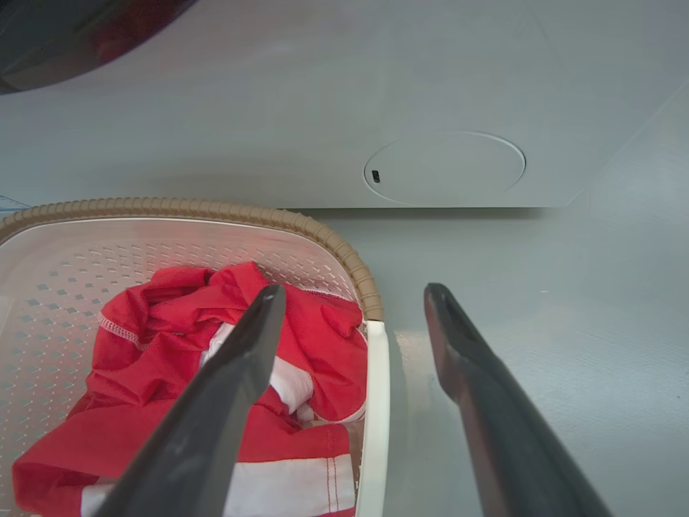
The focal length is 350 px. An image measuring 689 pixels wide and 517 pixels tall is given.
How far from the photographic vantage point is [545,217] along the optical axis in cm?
32.5

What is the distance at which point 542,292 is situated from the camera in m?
0.305

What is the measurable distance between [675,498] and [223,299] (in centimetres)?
36.7

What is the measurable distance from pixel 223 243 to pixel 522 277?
10.08 inches

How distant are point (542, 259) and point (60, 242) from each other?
0.388 m

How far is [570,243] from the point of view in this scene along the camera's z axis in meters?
0.314

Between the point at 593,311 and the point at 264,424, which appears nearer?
the point at 264,424

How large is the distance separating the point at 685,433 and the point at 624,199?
20.6 cm

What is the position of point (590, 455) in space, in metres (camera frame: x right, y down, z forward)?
(0.193, 0.154, 0.250)

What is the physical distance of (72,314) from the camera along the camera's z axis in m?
0.278

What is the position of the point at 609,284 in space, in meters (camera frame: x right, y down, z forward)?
(0.234, 0.022, 0.294)

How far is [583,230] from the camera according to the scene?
315 mm

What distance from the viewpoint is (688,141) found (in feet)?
1.047

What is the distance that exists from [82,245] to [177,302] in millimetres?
79

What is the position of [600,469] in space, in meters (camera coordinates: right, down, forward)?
(0.198, 0.164, 0.245)

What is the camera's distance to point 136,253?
27.5 cm

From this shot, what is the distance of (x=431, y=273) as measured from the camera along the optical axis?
12.98 inches

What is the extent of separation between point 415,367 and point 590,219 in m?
0.214

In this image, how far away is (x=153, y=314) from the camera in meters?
0.272
